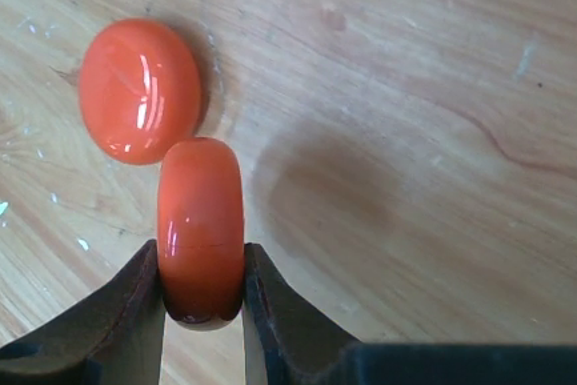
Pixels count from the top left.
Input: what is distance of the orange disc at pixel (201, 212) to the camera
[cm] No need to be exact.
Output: 12 centimeters
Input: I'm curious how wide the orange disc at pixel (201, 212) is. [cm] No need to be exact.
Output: 2 centimeters
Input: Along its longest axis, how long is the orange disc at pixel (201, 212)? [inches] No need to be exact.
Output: 2 inches
